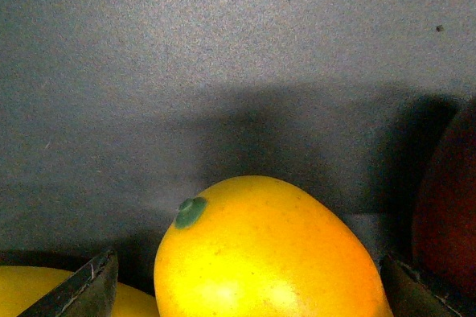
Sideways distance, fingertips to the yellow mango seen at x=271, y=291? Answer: 0.1 inches to the right.
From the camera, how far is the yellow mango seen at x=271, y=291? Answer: It's roughly 2.6 inches from the lens.
